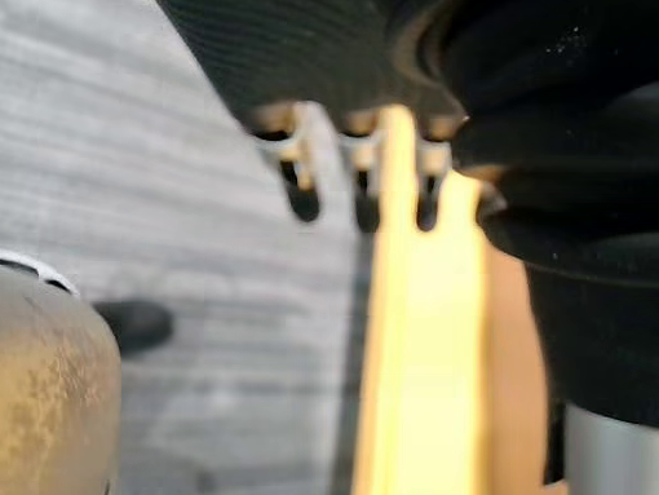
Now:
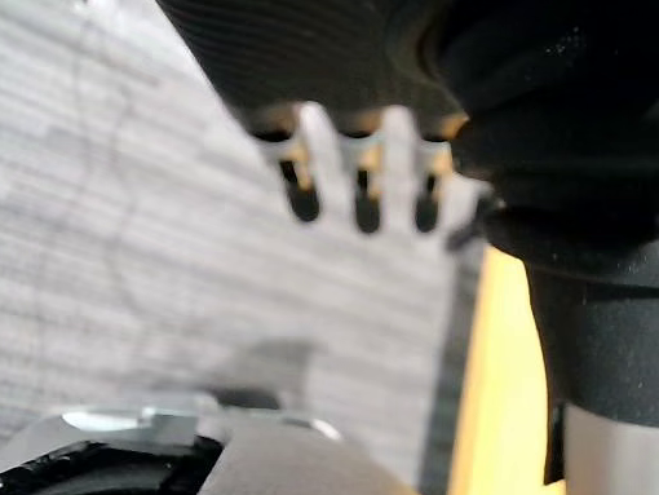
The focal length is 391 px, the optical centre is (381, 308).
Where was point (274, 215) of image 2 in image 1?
[128, 94]
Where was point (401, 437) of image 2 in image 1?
[321, 339]
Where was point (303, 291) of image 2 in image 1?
[181, 188]
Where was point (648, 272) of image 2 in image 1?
on the gripper
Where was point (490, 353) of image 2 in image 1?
[396, 233]
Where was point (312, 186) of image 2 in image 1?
on the gripper
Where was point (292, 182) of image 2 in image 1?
on the gripper
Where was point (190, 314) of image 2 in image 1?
[34, 222]
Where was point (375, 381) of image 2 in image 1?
[285, 285]
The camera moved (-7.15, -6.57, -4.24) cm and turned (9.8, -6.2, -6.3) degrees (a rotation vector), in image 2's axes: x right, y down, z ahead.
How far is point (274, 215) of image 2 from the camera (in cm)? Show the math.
Match in image 1: (128, 94)
Lens distortion: small
Without the rotation = (128, 94) rotated by (-9.8, 6.2, 6.3) degrees = (218, 163)
Disparity in x = 218 - 274 = -56 px
Pixels from centre = 218 - 381 = -163 px
Depth = (focal length · move right - pixels from centre · move ahead) / disparity = (391 · (-7.15) - (-163) · (-4.24)) / (-56) = (-2795.65 - 691.12) / (-56) = -3486.77 / (-56) = 62.3 cm
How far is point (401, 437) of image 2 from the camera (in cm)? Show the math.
Match in image 1: (321, 339)
Lens distortion: small
Without the rotation = (321, 339) rotated by (-9.8, 6.2, 6.3) degrees = (356, 402)
Disparity in x = 356 - 401 = -45 px
Pixels from centre = 356 - 381 = -25 px
Depth = (focal length · move right - pixels from centre · move ahead) / disparity = (391 · (-7.15) - (-25) · (-4.24)) / (-45) = (-2795.65 - 106) / (-45) = -2901.65 / (-45) = 64.5 cm
